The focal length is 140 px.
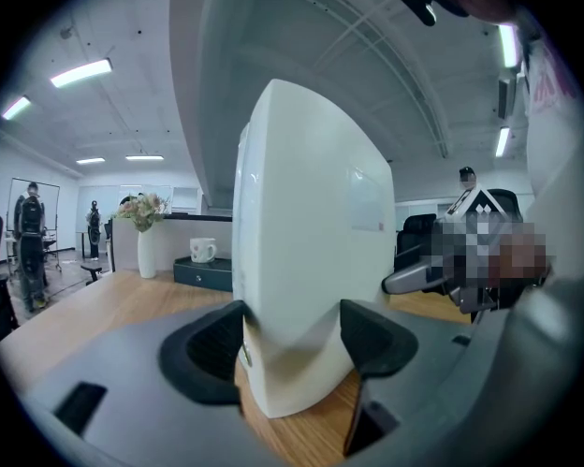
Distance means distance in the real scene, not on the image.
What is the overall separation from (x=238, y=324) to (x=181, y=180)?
553.8 centimetres

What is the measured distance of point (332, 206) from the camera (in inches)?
3.83

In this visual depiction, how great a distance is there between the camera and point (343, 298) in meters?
0.100

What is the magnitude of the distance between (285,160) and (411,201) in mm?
6061

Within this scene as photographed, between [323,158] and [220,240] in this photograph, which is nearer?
[323,158]

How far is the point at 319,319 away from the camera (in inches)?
3.48

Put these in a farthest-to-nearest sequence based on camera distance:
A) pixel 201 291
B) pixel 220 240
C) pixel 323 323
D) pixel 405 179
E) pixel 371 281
pixel 405 179 → pixel 220 240 → pixel 201 291 → pixel 371 281 → pixel 323 323

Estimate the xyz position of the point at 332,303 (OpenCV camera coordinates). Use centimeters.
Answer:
(3.0, 5.1, 9.5)

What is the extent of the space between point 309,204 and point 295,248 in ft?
0.095

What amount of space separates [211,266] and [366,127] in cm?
390.9

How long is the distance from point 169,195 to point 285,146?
223.65 inches

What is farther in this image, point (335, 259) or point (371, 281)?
point (371, 281)

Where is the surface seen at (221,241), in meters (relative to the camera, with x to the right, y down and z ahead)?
(-0.333, 0.040, 0.623)

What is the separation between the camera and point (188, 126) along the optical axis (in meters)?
1.231

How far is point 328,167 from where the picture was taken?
9.7cm

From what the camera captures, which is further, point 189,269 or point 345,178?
point 189,269

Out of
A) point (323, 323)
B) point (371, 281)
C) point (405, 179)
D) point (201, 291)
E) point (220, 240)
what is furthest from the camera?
point (405, 179)

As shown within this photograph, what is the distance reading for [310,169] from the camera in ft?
0.290

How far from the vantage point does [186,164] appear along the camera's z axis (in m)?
3.619

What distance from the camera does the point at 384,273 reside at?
133 mm

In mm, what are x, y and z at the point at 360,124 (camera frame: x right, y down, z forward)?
(1559, -2485, 2532)

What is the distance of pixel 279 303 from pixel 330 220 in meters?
0.063

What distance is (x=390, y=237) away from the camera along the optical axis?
0.467 feet
